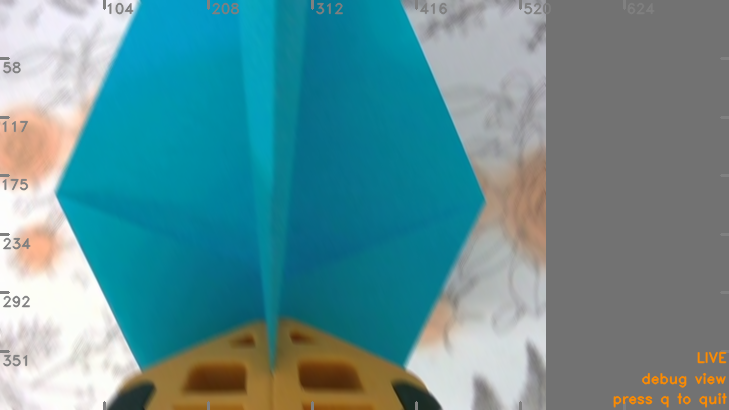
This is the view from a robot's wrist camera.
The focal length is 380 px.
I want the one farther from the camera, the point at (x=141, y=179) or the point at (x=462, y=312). the point at (x=462, y=312)
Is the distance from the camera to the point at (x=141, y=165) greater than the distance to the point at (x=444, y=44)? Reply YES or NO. NO
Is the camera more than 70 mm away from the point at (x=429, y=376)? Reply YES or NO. YES
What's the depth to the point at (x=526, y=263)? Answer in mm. 120 mm
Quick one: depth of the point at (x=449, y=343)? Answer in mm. 123 mm
